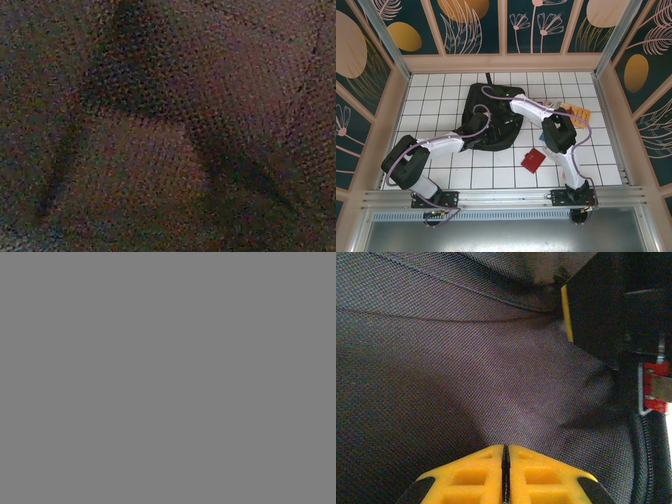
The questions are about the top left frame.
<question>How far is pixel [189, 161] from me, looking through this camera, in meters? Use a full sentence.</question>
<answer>In camera coordinates, pixel [189, 161] has a depth of 0.087 m.</answer>
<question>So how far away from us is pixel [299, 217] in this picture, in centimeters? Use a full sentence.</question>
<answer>From the lens, pixel [299, 217] is about 9.5 cm away.</answer>
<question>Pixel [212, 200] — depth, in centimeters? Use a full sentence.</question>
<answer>Measured from the camera, pixel [212, 200] is 9.3 cm away.</answer>
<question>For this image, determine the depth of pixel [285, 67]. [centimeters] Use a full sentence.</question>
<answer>Pixel [285, 67] has a depth from the camera of 8.8 cm.</answer>
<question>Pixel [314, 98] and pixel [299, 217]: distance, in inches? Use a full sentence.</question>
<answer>The estimated distance from pixel [299, 217] to pixel [314, 98] is 0.9 in.</answer>
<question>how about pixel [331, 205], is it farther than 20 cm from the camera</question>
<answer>no</answer>
